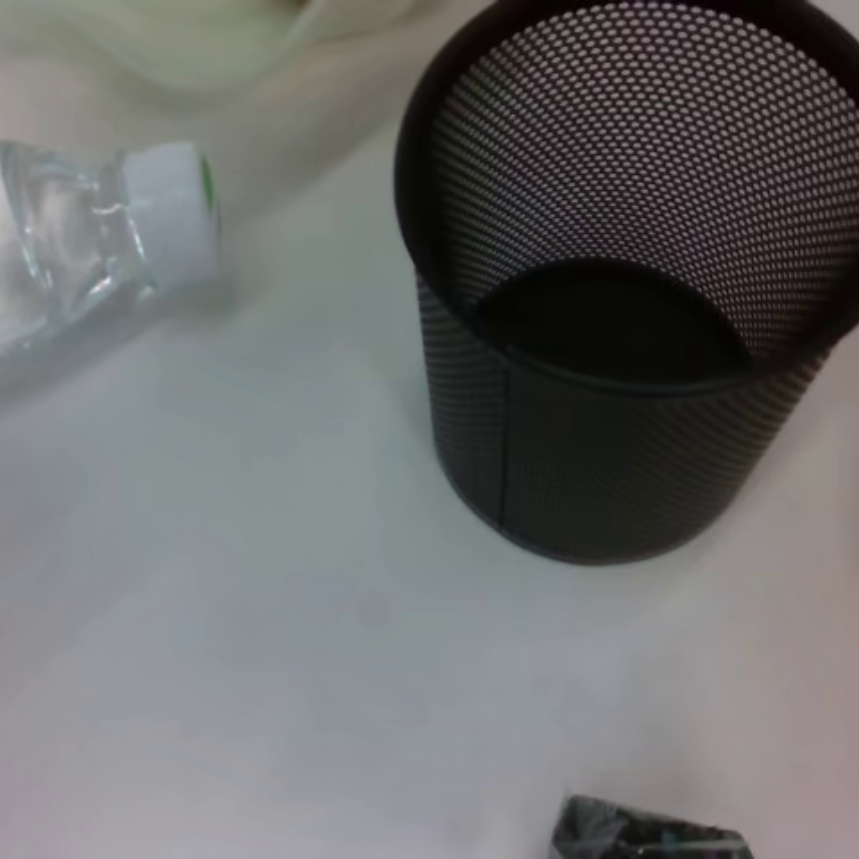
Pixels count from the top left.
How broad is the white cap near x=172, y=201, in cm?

approx. 2.0 cm

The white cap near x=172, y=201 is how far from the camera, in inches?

approx. 9.9 in

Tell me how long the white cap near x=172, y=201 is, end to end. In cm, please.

approx. 3.3 cm

